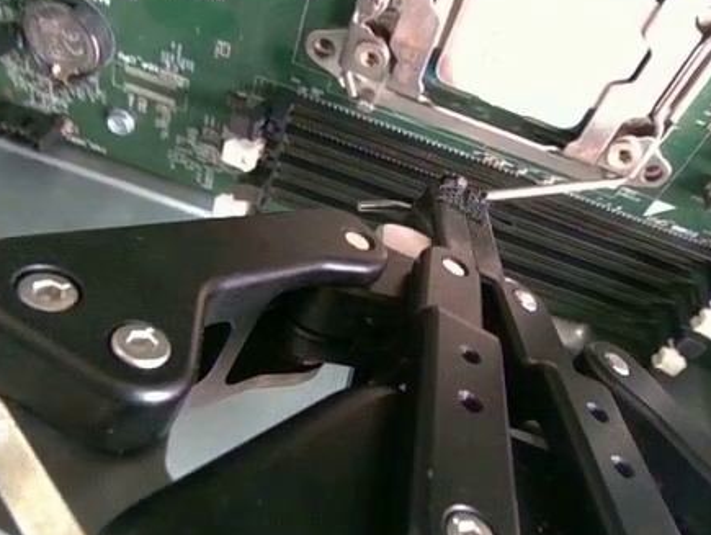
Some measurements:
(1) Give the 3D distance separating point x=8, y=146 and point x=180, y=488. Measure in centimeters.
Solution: around 17.5 centimeters
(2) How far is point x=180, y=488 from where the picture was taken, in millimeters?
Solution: around 65 millimeters
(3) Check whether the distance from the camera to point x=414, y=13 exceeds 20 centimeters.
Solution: no
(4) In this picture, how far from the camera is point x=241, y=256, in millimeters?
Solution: around 96 millimeters
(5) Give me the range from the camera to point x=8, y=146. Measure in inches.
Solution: around 8.0 inches
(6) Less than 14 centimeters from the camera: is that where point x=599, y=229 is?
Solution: no
